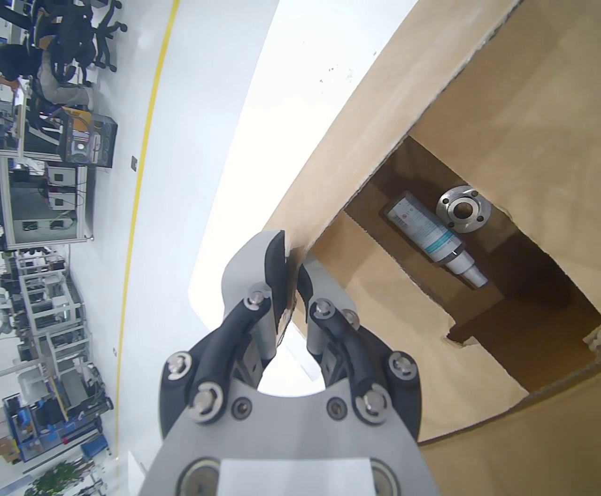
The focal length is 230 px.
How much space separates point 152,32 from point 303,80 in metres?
2.219

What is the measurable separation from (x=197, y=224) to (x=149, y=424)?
2.863m

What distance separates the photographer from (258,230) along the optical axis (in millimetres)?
459

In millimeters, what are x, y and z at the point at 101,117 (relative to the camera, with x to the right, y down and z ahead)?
(-1863, -1298, 2056)

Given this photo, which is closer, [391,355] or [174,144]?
[391,355]

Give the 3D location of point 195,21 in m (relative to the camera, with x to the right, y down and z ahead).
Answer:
(-0.632, -1.494, 1.351)

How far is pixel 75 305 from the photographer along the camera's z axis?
11.388 ft

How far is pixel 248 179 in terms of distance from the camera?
452 millimetres

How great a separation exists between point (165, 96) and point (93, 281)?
9.508 feet

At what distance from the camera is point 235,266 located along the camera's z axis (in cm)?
9.6

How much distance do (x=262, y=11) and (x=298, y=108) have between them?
1243 mm

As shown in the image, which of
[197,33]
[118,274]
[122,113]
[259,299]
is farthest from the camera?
[118,274]

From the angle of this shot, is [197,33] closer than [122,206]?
Yes

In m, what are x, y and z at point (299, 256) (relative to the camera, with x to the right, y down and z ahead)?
(0.004, 0.003, 0.113)

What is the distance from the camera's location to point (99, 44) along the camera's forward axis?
1930 millimetres

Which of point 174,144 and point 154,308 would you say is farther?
point 154,308

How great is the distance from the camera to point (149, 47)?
1.667 metres

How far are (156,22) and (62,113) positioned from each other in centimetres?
120.5

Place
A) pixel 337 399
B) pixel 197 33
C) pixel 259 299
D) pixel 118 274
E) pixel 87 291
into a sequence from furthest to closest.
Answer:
pixel 87 291, pixel 118 274, pixel 197 33, pixel 259 299, pixel 337 399

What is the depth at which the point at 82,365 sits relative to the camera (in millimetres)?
3783

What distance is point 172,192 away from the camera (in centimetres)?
169.1

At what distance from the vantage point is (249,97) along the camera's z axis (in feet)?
1.384

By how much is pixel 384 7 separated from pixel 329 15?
8.4 cm
